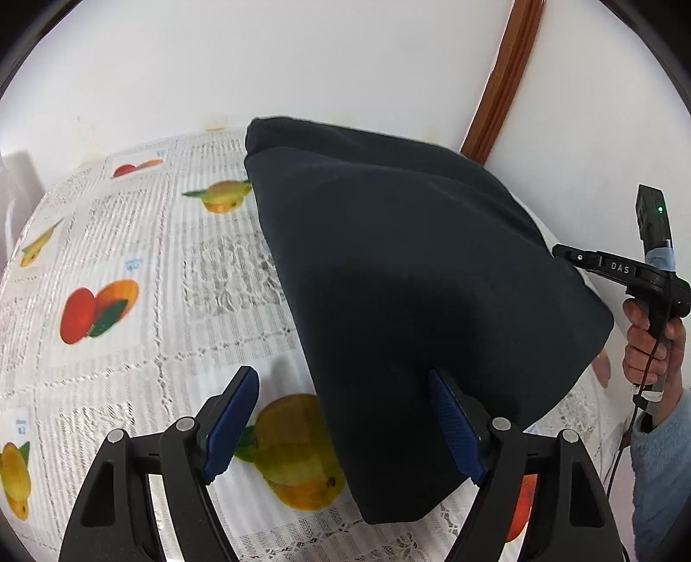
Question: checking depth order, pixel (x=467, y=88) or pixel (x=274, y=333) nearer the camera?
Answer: Pixel (x=274, y=333).

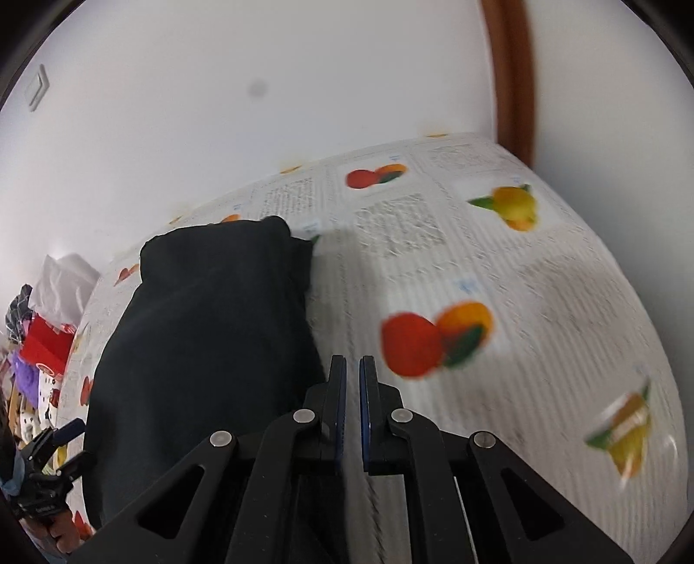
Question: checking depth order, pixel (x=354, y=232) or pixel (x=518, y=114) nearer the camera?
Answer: Pixel (x=354, y=232).

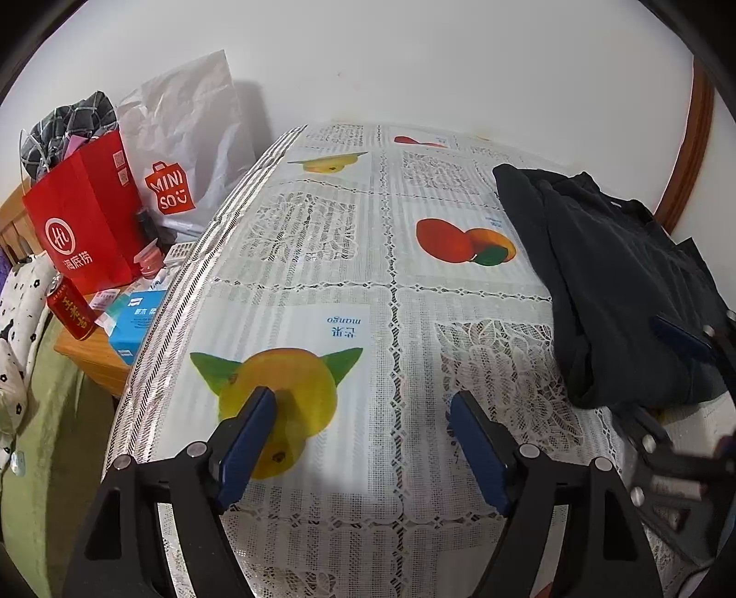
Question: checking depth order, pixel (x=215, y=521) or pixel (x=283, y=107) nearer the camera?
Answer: Pixel (x=215, y=521).

